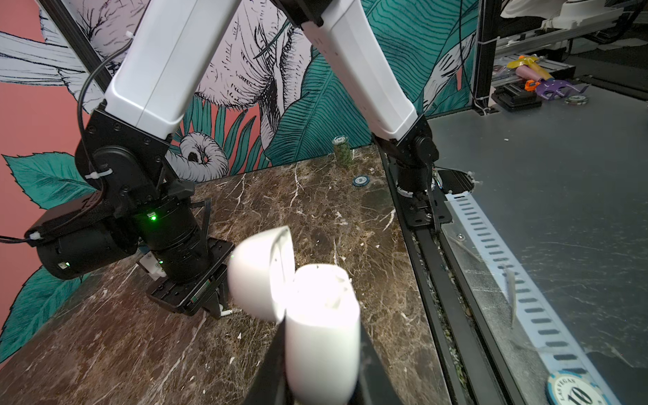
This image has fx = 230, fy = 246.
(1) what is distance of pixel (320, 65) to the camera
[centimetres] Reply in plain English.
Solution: From where the picture was taken, pixel (320, 65) is about 62.3 cm away.
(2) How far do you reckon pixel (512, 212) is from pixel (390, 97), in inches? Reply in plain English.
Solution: In the real scene, pixel (512, 212) and pixel (390, 97) are separated by 10.2 in, point to point.
